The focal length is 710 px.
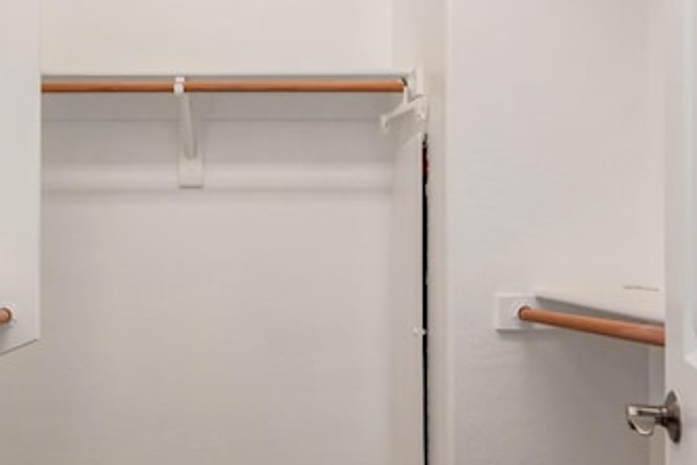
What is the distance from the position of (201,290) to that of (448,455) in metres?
0.96

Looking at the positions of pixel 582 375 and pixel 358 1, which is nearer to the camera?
pixel 582 375

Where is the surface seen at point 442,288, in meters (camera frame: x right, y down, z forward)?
(0.22, 0.13, 1.77)

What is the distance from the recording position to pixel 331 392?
2.32 m

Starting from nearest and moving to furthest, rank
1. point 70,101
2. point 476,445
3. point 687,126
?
point 687,126
point 476,445
point 70,101

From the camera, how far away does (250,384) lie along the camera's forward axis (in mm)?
2293

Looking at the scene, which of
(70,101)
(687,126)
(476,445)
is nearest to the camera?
(687,126)

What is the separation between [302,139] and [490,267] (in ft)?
2.78

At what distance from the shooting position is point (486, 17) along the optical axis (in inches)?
66.8

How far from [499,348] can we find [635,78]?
699mm

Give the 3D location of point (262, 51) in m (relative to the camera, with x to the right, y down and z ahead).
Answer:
(-0.28, -0.59, 2.30)

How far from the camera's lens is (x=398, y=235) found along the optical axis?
2.16 m

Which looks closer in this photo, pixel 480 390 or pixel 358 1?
pixel 480 390

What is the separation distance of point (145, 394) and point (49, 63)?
1.11m

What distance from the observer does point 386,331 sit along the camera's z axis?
2345 mm

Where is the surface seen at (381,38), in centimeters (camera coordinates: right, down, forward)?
(10, -63, 235)

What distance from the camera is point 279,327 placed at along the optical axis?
2305mm

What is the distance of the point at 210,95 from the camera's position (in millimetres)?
2235

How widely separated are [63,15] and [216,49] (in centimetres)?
50

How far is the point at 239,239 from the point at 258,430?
619 millimetres

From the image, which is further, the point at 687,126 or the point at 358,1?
the point at 358,1

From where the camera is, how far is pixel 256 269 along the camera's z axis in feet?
7.52
